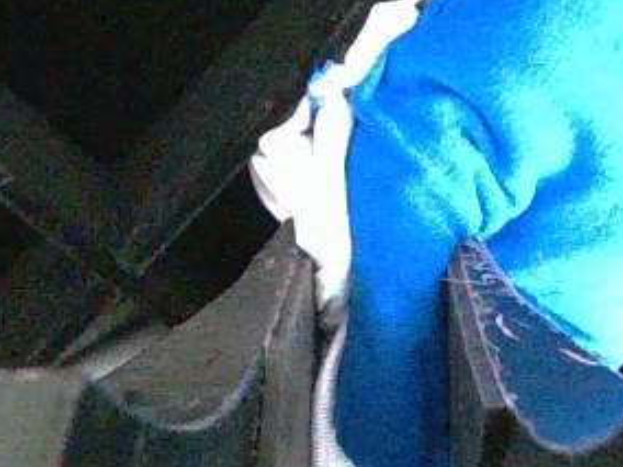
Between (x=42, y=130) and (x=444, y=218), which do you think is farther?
(x=42, y=130)

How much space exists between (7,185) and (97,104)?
5.4cm

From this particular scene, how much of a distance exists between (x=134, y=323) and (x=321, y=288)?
37 mm

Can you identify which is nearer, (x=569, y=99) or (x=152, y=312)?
(x=569, y=99)

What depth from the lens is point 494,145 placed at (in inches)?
4.64

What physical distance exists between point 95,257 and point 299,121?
36 mm

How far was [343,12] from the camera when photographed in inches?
5.25

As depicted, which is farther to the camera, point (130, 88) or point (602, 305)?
point (130, 88)

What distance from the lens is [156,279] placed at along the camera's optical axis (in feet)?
0.462

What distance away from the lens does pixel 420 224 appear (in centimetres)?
11.9

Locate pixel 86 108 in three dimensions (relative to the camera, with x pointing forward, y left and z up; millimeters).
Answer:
(176, 45, 26)

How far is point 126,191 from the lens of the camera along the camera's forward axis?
0.156 metres

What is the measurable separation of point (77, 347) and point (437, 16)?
7.6cm

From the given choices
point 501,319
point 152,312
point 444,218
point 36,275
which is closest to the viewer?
point 501,319

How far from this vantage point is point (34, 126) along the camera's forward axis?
0.160m

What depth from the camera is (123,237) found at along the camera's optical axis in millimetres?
135

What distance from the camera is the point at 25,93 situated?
0.172m

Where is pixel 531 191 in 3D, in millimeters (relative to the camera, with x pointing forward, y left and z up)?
(118, -31, 6)

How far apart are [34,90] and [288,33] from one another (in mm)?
56

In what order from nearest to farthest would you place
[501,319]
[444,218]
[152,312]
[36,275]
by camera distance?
[501,319] → [444,218] → [152,312] → [36,275]

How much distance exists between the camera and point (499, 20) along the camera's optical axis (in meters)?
0.119

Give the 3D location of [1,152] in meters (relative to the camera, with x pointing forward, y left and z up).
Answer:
(0.128, 0.045, 0.012)

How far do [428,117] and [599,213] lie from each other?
0.090 feet
